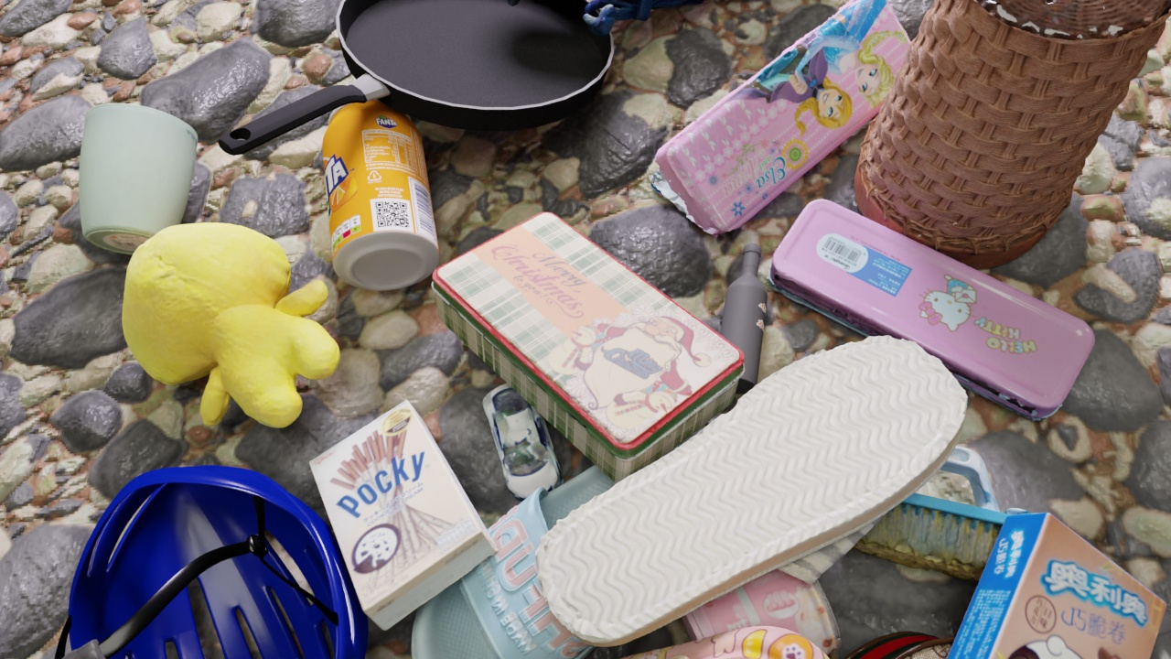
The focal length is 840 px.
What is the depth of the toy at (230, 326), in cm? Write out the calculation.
Edges: (126, 343), (339, 345)
Actual size across the line of sight: about 15.6 cm
Apparent size = sqrt((339 - 126)^2 + (345 - 343)^2) = 213 px
Distance = focal length * actual size / apparent size = 840 * 15.6 / 213 = 61.5 cm
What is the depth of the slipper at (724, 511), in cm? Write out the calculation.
Edges: (540, 590), (958, 381)
Actual size across the line of sight: about 27.1 cm
Apparent size = sqrt((958 - 540)^2 + (590 - 381)^2) = 467 px
Distance = focal length * actual size / apparent size = 840 * 27.1 / 467 = 48.7 cm
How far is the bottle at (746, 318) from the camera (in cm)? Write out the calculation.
Edges: (760, 247), (738, 393)
Actual size across the line of sight: about 10.6 cm
Apparent size = sqrt((760 - 738)^2 + (393 - 247)^2) = 148 px
Distance = focal length * actual size / apparent size = 840 * 10.6 / 148 = 60.2 cm
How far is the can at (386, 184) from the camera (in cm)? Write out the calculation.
Edges: (370, 101), (389, 291)
Actual size across the line of sight: about 14.9 cm
Apparent size = sqrt((389 - 370)^2 + (291 - 101)^2) = 191 px
Distance = focal length * actual size / apparent size = 840 * 14.9 / 191 = 65.5 cm
